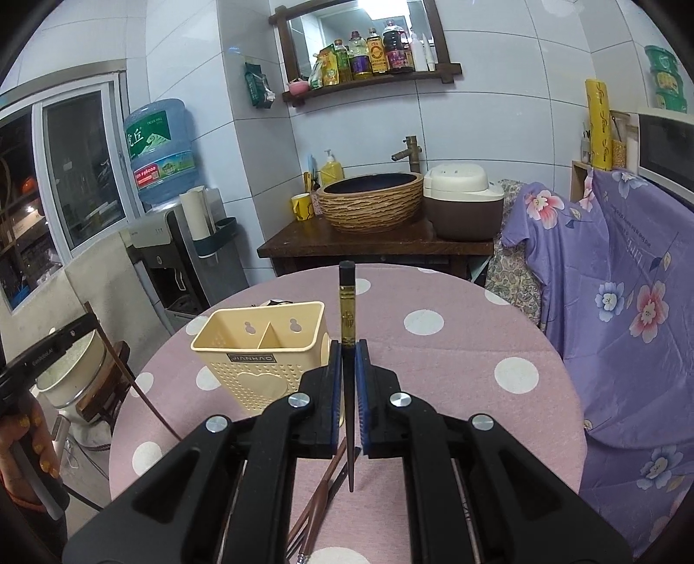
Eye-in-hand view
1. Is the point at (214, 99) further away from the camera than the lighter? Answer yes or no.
I'd need a view that shows the lighter, and this one doesn't.
2. Find the depth of the black chopstick at (347, 347). Tell me briefly.
The depth is 11.5 cm.
3. woven basin visible? Answer yes or no.
yes
4. Which is more close to camera, the point at (203, 175) or the rice cooker? Tell me briefly.
The closer one is the rice cooker.
